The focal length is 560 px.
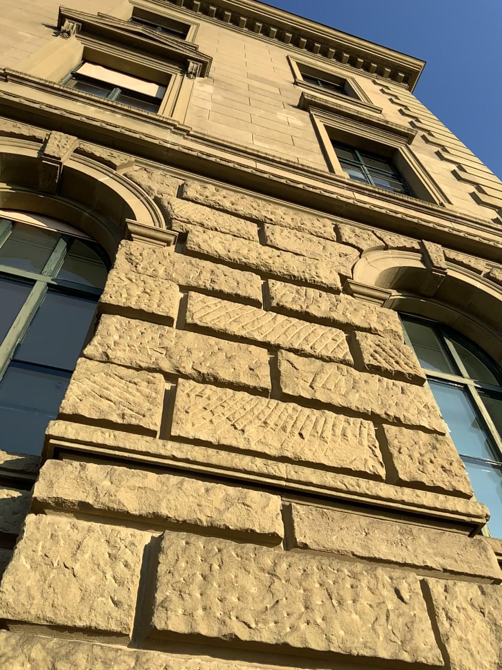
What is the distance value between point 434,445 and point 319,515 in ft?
3.37

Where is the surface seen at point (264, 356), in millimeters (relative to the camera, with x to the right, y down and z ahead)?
(95, 182, 3730)

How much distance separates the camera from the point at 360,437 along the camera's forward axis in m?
3.38

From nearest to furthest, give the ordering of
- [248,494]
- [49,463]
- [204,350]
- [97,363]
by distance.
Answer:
[49,463], [248,494], [97,363], [204,350]

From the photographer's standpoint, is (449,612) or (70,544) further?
(449,612)

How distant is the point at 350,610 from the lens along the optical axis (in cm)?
240

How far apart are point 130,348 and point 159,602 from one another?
158 centimetres

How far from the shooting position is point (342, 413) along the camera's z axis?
3.49 metres

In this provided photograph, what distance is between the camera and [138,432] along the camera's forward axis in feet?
9.37

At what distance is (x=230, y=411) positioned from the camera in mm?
3207

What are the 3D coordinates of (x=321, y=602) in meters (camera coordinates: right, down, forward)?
(0.31, 1.17, 2.39)

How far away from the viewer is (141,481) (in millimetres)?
2631

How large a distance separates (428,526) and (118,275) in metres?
2.59

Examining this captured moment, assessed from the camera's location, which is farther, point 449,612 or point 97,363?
point 97,363

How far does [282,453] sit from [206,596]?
99 centimetres

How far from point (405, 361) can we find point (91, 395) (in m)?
2.32

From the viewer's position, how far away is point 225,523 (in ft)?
8.47

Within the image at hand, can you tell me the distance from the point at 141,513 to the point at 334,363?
186 centimetres

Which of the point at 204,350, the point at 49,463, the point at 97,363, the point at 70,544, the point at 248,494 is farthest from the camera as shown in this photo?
the point at 204,350

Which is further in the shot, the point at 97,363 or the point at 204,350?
the point at 204,350

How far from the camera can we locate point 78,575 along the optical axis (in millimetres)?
2197

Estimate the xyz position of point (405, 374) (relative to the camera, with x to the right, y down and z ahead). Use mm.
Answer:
(1125, 330, 4031)

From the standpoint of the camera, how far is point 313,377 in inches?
146
